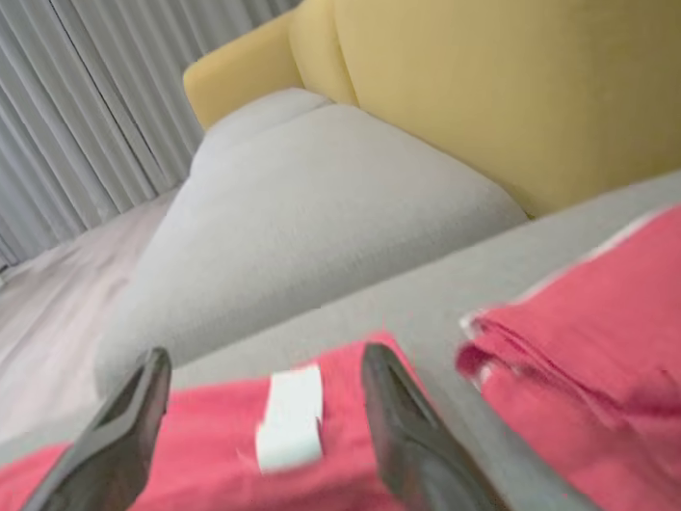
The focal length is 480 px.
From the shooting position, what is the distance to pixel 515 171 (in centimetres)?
63.1

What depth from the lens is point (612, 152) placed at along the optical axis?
513 millimetres

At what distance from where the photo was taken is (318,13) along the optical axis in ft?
5.108

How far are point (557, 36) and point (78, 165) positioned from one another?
11.792ft

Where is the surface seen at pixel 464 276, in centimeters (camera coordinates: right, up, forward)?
(8.6, -1.6, 35.3)

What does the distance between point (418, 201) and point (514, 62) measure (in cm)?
17.0

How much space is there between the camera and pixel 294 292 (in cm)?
52.5

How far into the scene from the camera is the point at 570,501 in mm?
171

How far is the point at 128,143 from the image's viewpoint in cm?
338.1

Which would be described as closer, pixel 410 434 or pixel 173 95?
pixel 410 434

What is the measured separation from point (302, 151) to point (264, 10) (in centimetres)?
274.9

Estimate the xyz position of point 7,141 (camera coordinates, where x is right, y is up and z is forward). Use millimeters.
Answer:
(-2395, 850, 3206)

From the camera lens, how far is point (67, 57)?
313.5cm

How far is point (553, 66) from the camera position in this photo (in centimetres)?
51.1

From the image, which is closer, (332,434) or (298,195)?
(332,434)

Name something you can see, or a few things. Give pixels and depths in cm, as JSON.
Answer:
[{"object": "label", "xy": [287, 411], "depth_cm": 20.1}]

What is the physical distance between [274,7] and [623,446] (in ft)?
11.804

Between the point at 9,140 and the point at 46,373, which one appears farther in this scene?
the point at 9,140
